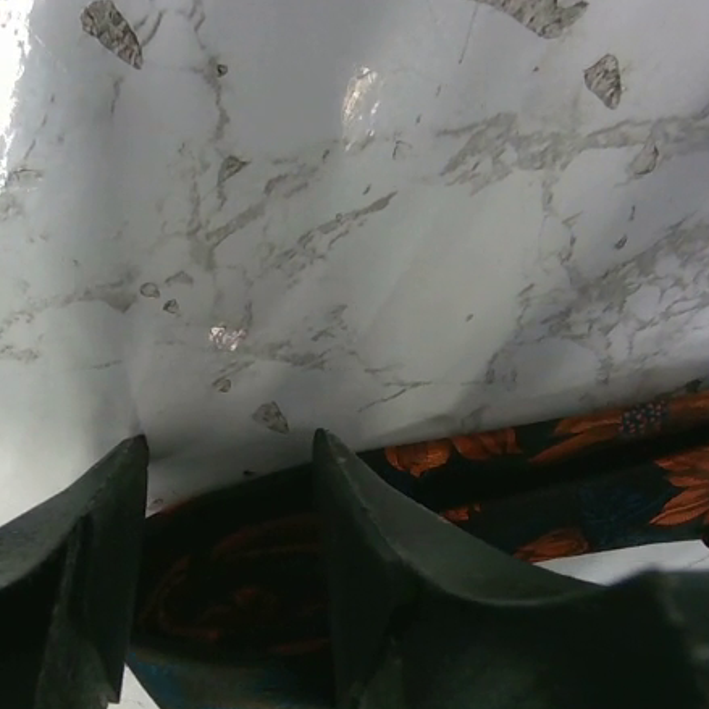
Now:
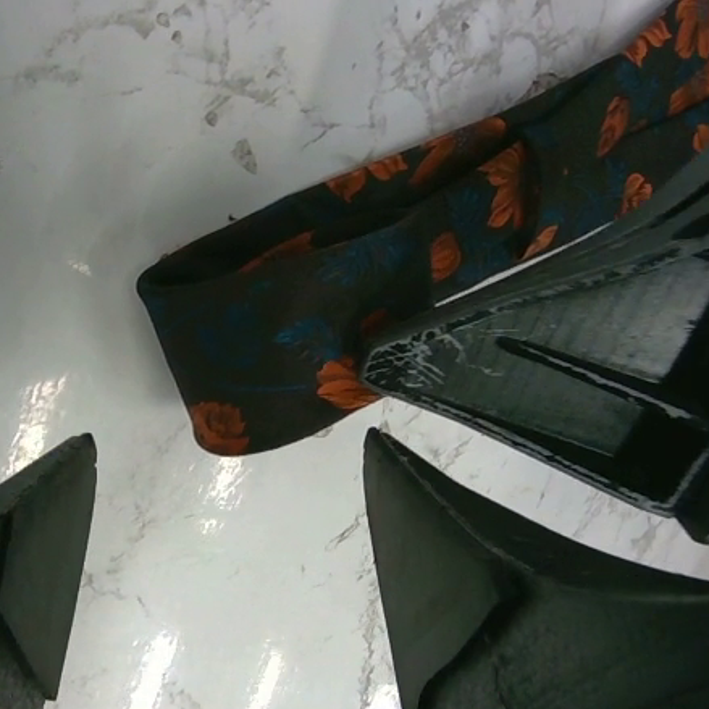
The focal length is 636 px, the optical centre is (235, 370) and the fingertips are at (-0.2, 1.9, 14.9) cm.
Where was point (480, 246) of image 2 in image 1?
[628, 539]
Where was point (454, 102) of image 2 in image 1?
[664, 347]
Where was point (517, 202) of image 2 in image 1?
out of view
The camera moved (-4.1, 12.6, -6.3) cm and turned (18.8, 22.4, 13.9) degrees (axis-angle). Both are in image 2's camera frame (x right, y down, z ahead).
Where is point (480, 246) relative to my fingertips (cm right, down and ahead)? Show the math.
Same point in image 1: (628, 539)
Lens distortion: small
Without the rotation = (628, 539) rotated by (-18.8, -22.4, -13.9) degrees = (416, 670)
Disparity in y = 670 − 246 = 424 px
Pixels from centre = 670 − 370 = 300 px
Depth = (focal length × move down − pixels from centre × move ahead) / disparity = (636 × 12.6 − 300 × (-6.3)) / 424 = (8013.6 − (-1890)) / 424 = 9903.6 / 424 = 23.4 cm
Right of the camera = (x − centre x) × depth / focal length = (480 − 235) × 23.4 / 636 = 9.0 cm
Down from the camera = (y − centre y) × depth / focal length = (246 − 370) × 23.4 / 636 = -4.6 cm
Offset = (right, down, depth) − fingertips = (9.0, -4.6, 23.4) − (-0.2, 1.9, 14.9) = (9.2, -6.5, 8.5) cm
Between the fingers? no
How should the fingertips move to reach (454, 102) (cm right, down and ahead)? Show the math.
Same point in image 1: (664, 347)
Lens distortion: small
Without the rotation = (664, 347) rotated by (-18.8, -22.4, -13.9) degrees = (379, 486)
Disparity in y = 486 − 102 = 384 px
Pixels from centre = 486 − 370 = 116 px
Depth = (focal length × move down − pixels from centre × move ahead) / disparity = (636 × 12.6 − 116 × (-6.3)) / 384 = (8013.6 − (-730.8)) / 384 = 8744.4 / 384 = 22.8 cm
Right of the camera = (x − centre x) × depth / focal length = (454 − 235) × 22.8 / 636 = 7.9 cm
Down from the camera = (y − centre y) × depth / focal length = (102 − 370) × 22.8 / 636 = -9.6 cm
Offset = (right, down, depth) − fingertips = (7.9, -9.6, 22.8) − (-0.2, 1.9, 14.9) = (8.1, -11.5, 7.9) cm
Between the fingers? no
